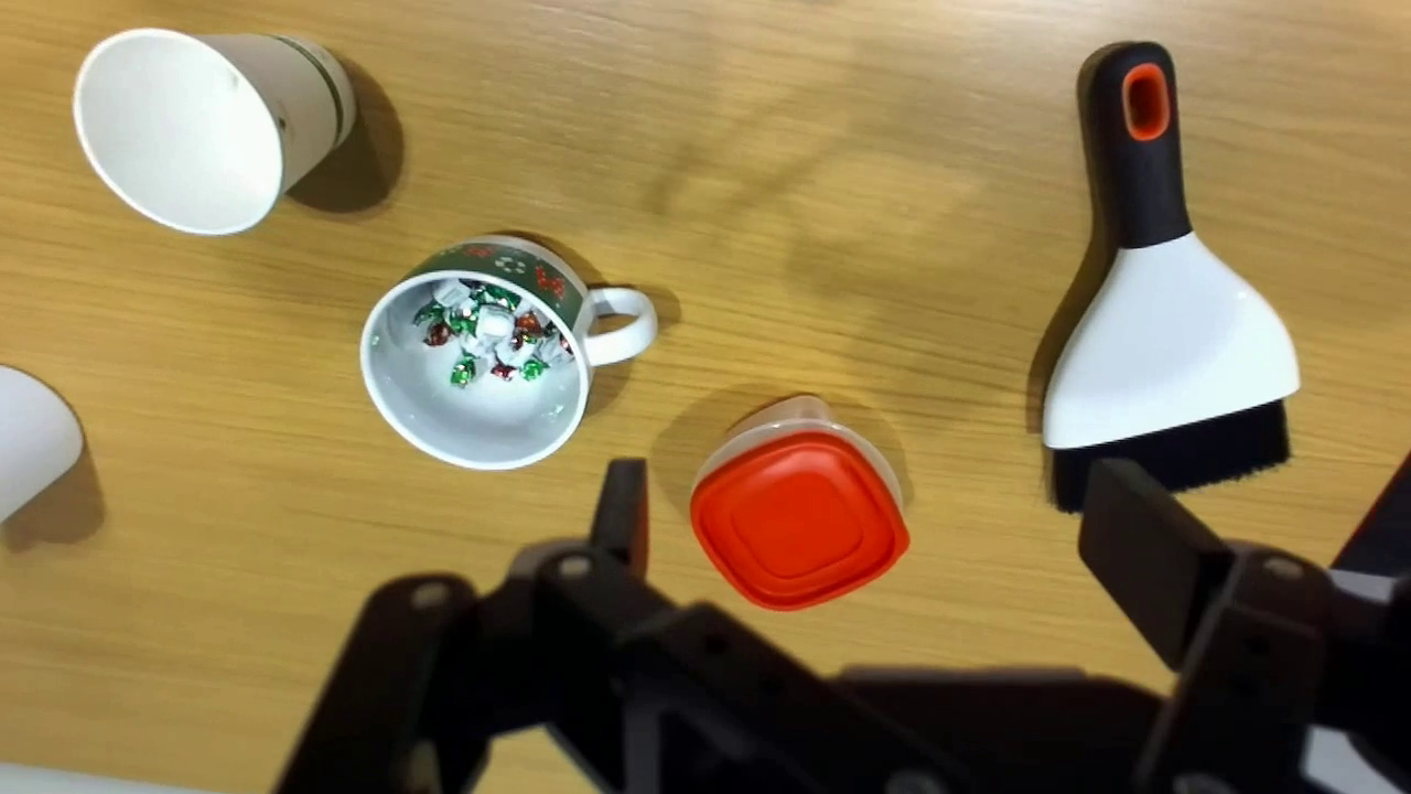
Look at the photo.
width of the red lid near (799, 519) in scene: 11 centimeters.
